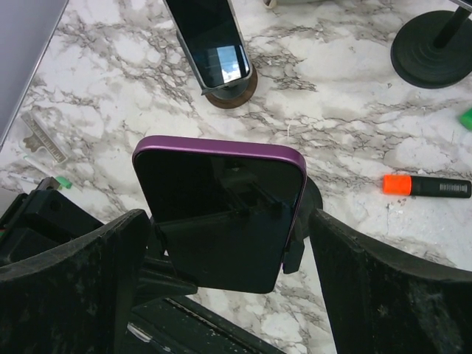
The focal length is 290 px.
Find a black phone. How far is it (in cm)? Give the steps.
Location: (205, 22)
Edges: (185, 46), (237, 27)
Span in the image = √((237 − 185)² + (46 − 27)²) = 55 px
Actual span ≈ 7.1 cm
Distance from the camera = focal length × actual span ÷ span in the image = 290 × 7.1 ÷ 55 = 37.4 cm
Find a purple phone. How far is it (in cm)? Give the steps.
Location: (223, 198)
Edges: (149, 208), (293, 221)
Span in the image = √((293 − 149)² + (221 − 208)²) = 145 px
Actual span ≈ 7.1 cm
Distance from the camera = focal length × actual span ÷ span in the image = 290 × 7.1 ÷ 145 = 14.2 cm
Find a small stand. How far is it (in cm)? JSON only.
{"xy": [431, 49], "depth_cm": 39.6}
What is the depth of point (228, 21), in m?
0.358
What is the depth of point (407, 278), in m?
0.064
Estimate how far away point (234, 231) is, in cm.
15.0
